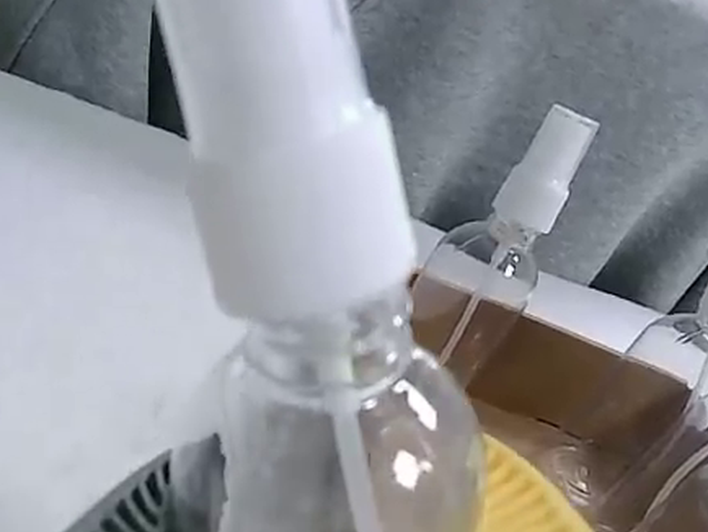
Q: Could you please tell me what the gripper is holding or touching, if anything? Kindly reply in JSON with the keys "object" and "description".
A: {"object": "spray bottle", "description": "clear bottle with a white cap and a thin tube inside"}
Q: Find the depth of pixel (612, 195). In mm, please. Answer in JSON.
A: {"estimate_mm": 407}
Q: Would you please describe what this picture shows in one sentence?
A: A clear spray bottle with a white top is seen close up between a dark gripper finger and a yellow one, with similar bottles in a cardboard box behind it, a white surface to the left and grey fabric in the background.
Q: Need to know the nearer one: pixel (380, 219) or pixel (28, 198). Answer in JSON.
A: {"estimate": "pixel (380, 219)"}
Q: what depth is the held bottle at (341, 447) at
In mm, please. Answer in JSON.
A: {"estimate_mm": 108}
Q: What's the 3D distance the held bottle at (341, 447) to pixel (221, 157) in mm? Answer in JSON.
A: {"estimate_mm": 46}
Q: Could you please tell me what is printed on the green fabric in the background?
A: The fabric in the background is actually grey, and I can't see anything printed on it.
